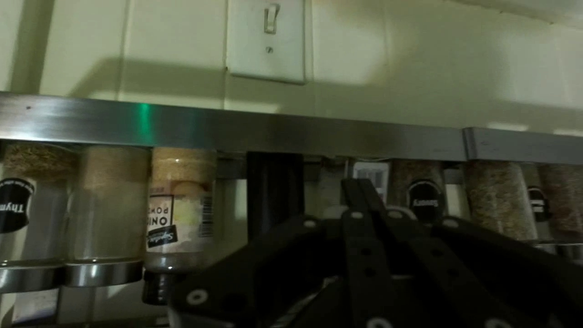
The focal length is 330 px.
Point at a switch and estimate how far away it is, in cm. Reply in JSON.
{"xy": [266, 21], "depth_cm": 31.4}
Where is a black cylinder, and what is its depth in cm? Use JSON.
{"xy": [274, 167], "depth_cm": 20.1}
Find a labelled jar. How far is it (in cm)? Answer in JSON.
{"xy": [497, 192], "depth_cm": 25.2}
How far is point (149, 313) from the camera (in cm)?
23.4
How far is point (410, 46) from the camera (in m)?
0.362
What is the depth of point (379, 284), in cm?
8.3
